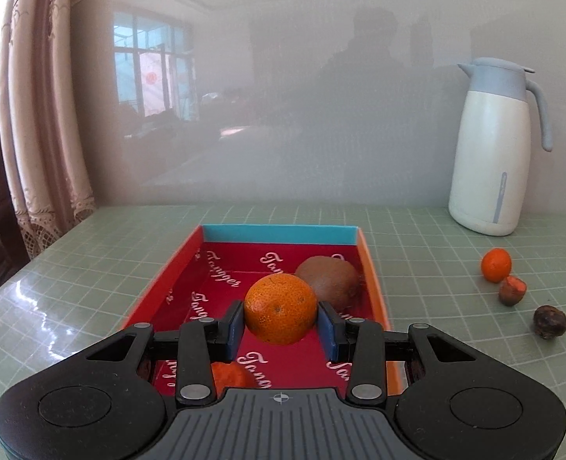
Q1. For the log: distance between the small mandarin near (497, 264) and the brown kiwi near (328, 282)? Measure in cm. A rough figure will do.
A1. 19 cm

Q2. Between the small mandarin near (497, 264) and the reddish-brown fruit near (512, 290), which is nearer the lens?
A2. the reddish-brown fruit

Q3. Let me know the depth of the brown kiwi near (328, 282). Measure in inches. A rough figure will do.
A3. 9 in

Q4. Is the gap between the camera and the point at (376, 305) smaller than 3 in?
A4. nope

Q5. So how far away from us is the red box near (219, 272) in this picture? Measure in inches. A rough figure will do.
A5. 12 in

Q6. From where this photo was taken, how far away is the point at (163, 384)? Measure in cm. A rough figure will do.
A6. 18 cm

